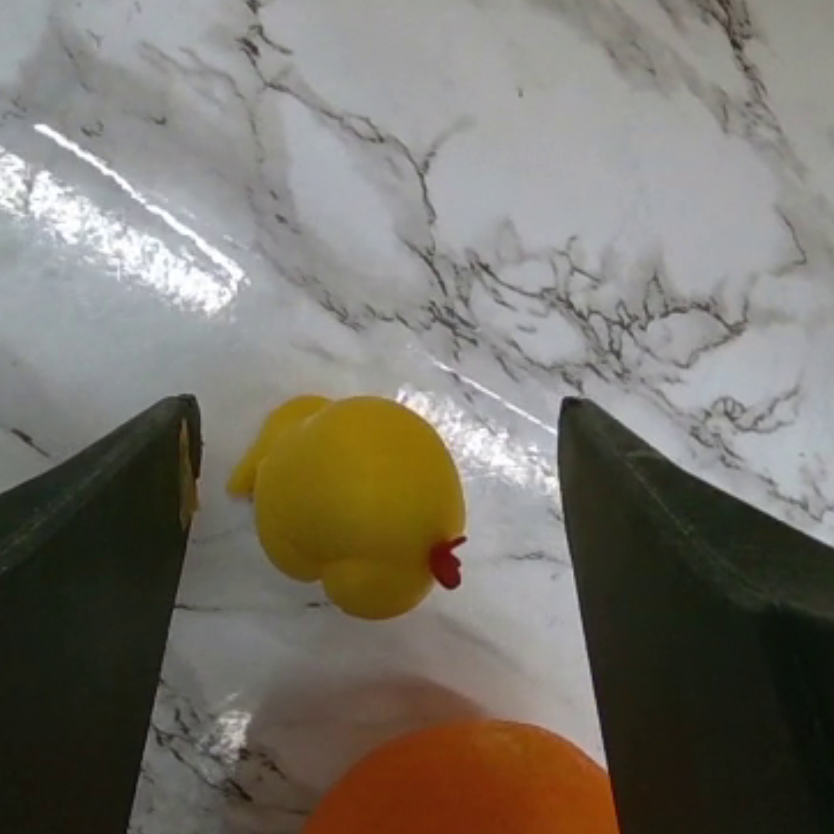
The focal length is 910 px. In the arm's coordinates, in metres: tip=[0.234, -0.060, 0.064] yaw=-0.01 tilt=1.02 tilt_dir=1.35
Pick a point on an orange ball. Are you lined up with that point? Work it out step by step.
Orange ball: pixel (466, 795)
Spot straight below the gripper: (361, 423)
Offset right in the picture ≈ 0.019 m
Offset up in the picture ≈ -0.064 m
Picture right, in the arm's axes = (cos(yaw), sin(yaw)) = (cos(-0.01), sin(-0.01)) = (1.000, -0.010)
Picture up, in the arm's axes = (-sin(yaw), cos(yaw)) = (0.010, 1.000)
Move = offset right · picture right + offset up · picture up = 0.019 · (1.000, -0.010) + (-0.064) · (0.010, 1.000) = (0.018, -0.064) m
Target = tip + move = (0.234, -0.060) + (0.018, -0.064) = (0.252, -0.124) m
Length of the move = √(0.018² + (-0.064)²) = 0.066 m
Lined up (within 0.02 m)? 0.066 ≥ 0.02, so no
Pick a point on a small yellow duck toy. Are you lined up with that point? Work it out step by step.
Small yellow duck toy: pixel (355, 503)
Spot straight below the gripper: (361, 423)
Offset right in the picture ≈ -0.003 m
Offset up in the picture ≈ -0.013 m
Picture right, in the arm's axes = (cos(yaw), sin(yaw)) = (cos(-0.01), sin(-0.01)) = (1.000, -0.010)
Picture up, in the arm's axes = (-sin(yaw), cos(yaw)) = (0.010, 1.000)
Move = offset right · picture right + offset up · picture up = -0.003 · (1.000, -0.010) + (-0.013) · (0.010, 1.000) = (-0.003, -0.013) m
Target = tip + move = (0.234, -0.060) + (-0.003, -0.013) = (0.231, -0.073) m
Length of the move = √((-0.003)² + (-0.013)²) = 0.013 m
Lined up (within 0.02 m)? 0.013 < 0.02, so yes
